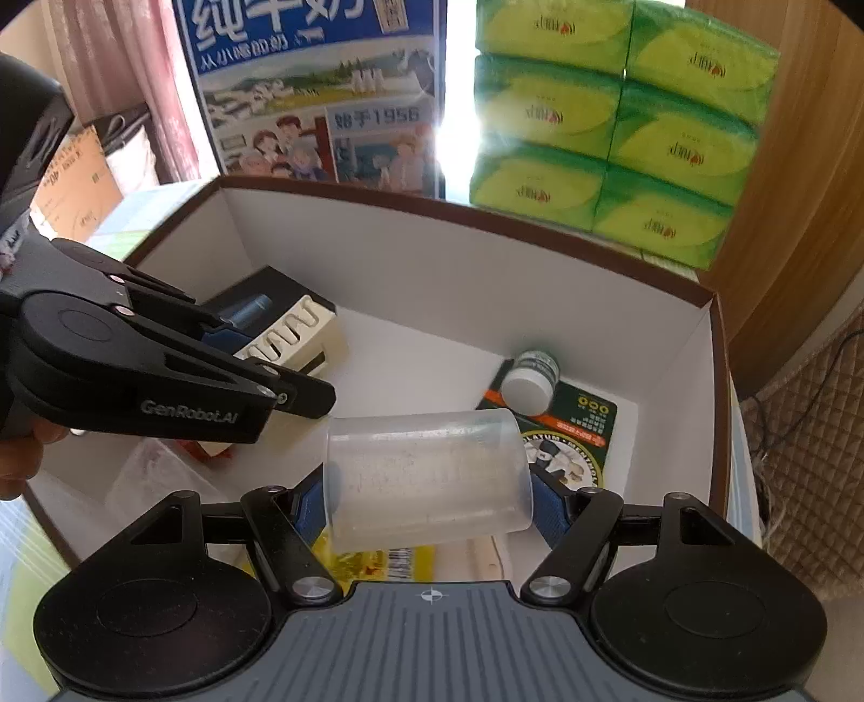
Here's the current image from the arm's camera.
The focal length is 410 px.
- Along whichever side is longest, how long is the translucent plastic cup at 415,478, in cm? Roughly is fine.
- 6 cm.
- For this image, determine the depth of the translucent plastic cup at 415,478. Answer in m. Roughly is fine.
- 0.12 m.
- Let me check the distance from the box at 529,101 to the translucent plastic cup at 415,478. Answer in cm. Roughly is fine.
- 34 cm.
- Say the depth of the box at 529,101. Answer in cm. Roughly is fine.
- 29 cm.
